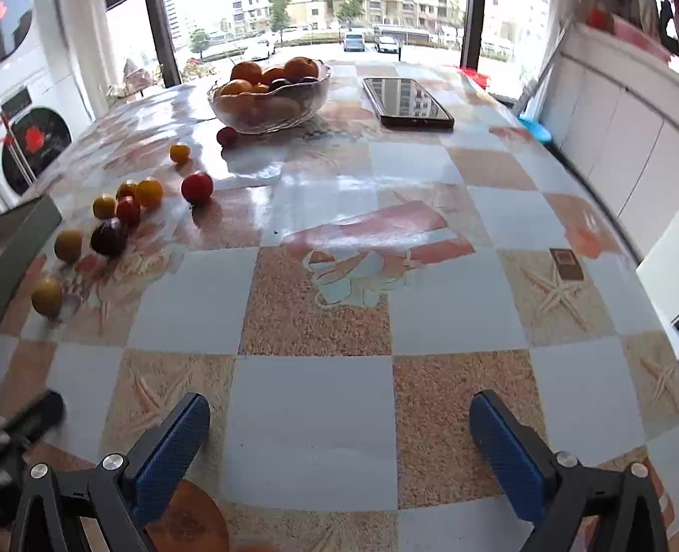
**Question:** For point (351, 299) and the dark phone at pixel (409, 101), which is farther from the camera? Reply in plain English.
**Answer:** The dark phone at pixel (409, 101) is the more distant one.

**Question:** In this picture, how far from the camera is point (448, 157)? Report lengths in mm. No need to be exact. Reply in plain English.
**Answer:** 228 mm or so.

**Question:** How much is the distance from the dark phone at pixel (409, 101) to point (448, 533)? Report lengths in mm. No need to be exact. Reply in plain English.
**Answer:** About 359 mm apart.

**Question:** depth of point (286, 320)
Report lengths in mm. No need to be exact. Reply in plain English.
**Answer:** Depth: 136 mm.

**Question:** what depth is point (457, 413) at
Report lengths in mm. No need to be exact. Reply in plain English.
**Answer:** Approximately 106 mm.

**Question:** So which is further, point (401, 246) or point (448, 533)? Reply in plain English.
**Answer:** Point (401, 246) is more distant.

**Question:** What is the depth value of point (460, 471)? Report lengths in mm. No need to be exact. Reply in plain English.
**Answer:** 91 mm.

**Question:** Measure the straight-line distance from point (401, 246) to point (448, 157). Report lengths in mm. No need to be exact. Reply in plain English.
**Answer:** Around 118 mm.

